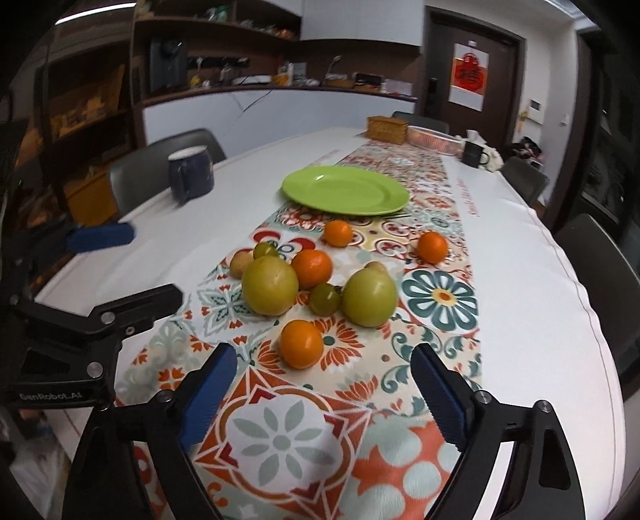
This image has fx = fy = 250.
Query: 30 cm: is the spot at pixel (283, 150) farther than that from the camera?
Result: Yes
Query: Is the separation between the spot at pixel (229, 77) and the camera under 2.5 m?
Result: Yes
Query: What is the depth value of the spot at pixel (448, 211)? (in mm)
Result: 405 mm
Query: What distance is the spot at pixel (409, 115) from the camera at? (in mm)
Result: 1193 mm
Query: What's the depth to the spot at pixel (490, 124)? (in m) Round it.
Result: 1.61 m
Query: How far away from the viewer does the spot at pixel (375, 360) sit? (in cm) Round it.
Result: 19 cm
